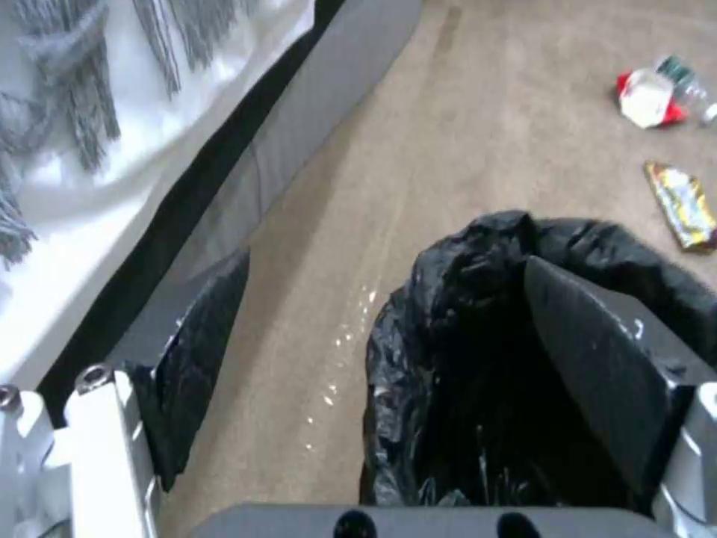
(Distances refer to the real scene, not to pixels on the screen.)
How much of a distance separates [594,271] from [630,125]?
29.73 inches

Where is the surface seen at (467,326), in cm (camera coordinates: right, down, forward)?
(9.0, 3.5, 29.9)

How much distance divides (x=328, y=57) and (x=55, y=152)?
576mm

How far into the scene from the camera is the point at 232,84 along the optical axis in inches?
14.18

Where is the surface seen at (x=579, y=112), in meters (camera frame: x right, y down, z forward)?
(0.529, -0.280, 0.859)

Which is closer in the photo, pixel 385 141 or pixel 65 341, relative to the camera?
pixel 65 341

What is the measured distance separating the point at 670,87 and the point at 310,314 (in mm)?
881

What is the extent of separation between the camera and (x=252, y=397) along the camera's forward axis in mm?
508

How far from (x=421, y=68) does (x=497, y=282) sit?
78.4 cm

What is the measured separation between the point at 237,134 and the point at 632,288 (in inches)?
16.80

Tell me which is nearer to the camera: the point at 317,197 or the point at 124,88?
the point at 124,88

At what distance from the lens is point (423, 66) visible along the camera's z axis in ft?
3.161

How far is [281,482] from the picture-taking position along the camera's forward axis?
0.454 m

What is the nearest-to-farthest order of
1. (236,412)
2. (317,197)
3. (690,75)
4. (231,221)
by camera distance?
(236,412), (231,221), (317,197), (690,75)

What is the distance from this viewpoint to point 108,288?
0.303 m

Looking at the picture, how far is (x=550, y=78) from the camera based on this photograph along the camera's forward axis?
93.6cm

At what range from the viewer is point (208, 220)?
0.543 m

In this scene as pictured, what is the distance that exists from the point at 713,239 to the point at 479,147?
1.402 ft

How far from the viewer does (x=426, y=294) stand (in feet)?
0.834

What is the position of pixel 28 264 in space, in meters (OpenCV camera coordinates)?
(-0.178, -0.002, 0.195)

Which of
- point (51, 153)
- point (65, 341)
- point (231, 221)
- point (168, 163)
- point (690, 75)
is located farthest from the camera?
point (690, 75)

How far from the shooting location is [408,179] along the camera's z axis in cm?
73.7

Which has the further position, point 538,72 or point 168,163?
point 538,72
